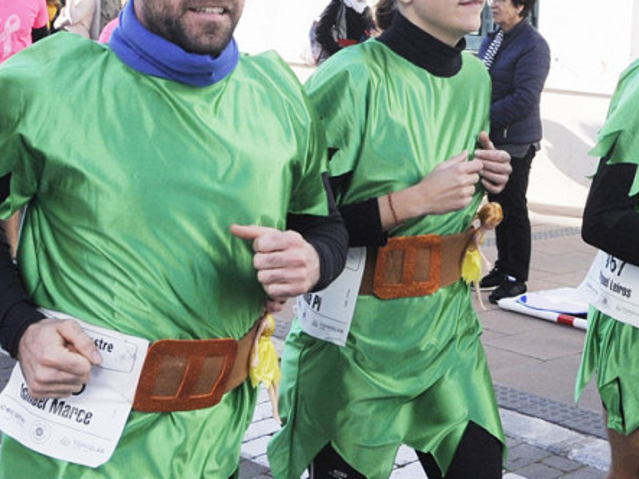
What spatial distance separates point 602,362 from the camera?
3.34m

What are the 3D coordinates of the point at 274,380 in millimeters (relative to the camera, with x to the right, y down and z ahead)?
(-85, 273, 2566)

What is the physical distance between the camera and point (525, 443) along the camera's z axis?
530 cm

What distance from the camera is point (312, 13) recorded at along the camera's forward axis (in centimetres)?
1452

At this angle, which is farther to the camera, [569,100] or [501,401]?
[569,100]

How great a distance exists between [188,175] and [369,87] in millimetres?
777

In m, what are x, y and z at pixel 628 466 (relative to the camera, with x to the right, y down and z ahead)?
(0.78, 0.58, 3.25)

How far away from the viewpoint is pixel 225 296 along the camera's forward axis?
7.86 ft

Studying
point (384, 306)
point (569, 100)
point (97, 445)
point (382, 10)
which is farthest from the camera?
point (569, 100)

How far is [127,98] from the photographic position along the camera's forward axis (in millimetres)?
2347

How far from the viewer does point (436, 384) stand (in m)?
2.97

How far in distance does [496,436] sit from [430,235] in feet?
1.59

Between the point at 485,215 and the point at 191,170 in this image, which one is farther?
the point at 485,215

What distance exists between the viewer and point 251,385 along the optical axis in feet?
8.38

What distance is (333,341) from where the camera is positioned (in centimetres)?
301

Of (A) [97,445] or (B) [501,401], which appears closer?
(A) [97,445]

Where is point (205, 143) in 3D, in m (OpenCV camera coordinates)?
(-0.20, -0.17, 2.37)

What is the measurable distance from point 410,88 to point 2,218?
1.05m

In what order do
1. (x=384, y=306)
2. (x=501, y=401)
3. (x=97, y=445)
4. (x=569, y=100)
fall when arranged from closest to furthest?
1. (x=97, y=445)
2. (x=384, y=306)
3. (x=501, y=401)
4. (x=569, y=100)

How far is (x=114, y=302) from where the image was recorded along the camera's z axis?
7.62 ft

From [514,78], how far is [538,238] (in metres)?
2.50

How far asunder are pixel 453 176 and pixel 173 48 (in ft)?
2.51

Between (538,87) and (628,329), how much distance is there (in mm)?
4791
